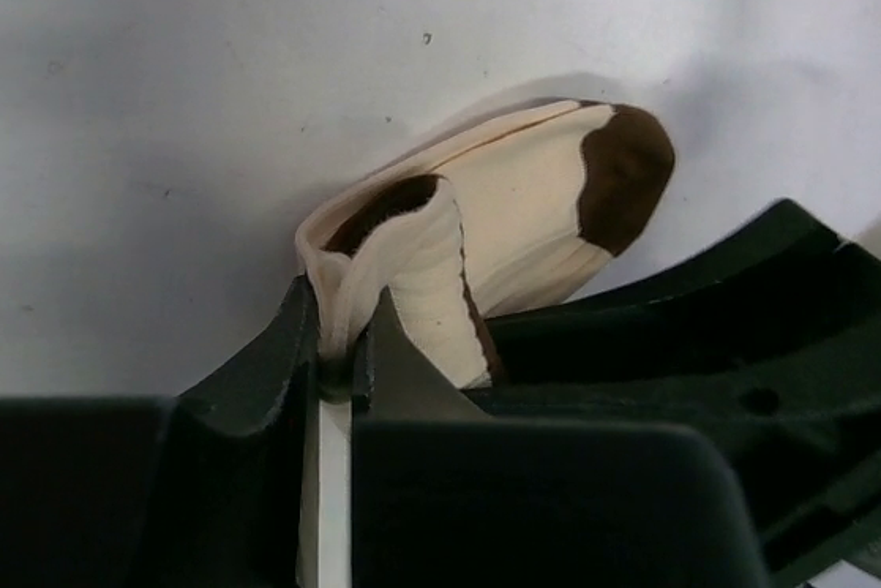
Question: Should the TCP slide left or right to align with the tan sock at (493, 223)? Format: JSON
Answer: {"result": "right"}

